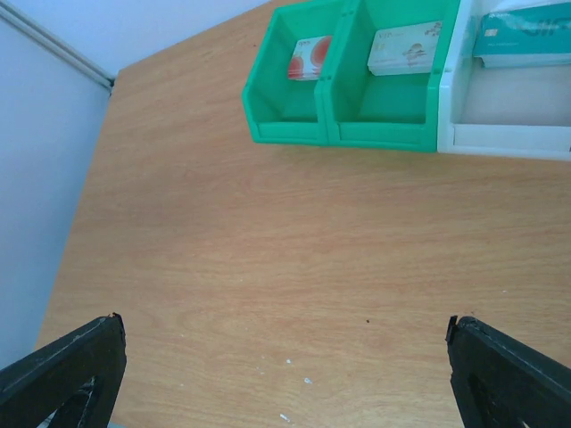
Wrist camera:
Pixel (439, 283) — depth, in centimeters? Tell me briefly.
Pixel (439, 283) appears at a camera distance of 33.4 cm.

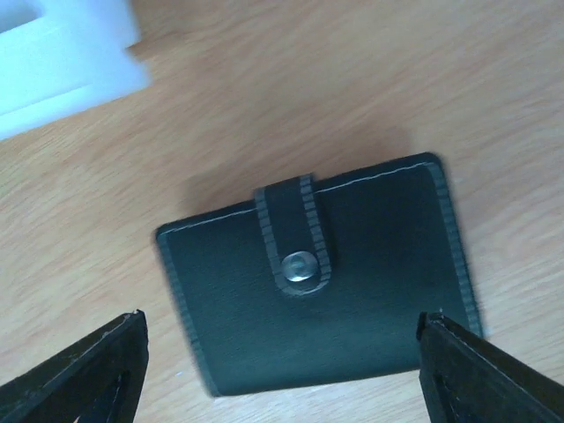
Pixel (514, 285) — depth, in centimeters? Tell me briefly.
Pixel (514, 285) appears at a camera distance of 12.8 cm.

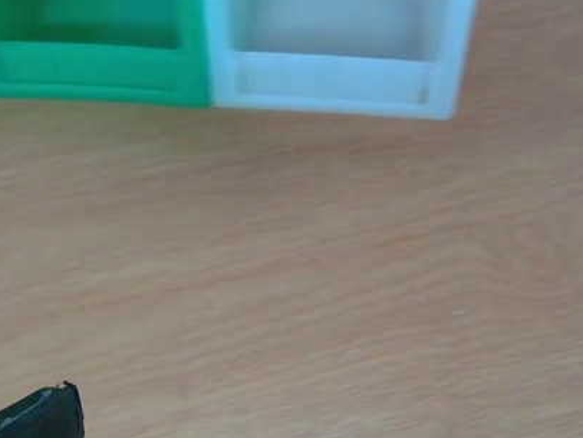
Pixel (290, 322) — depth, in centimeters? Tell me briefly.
Pixel (290, 322) appears at a camera distance of 29.1 cm.

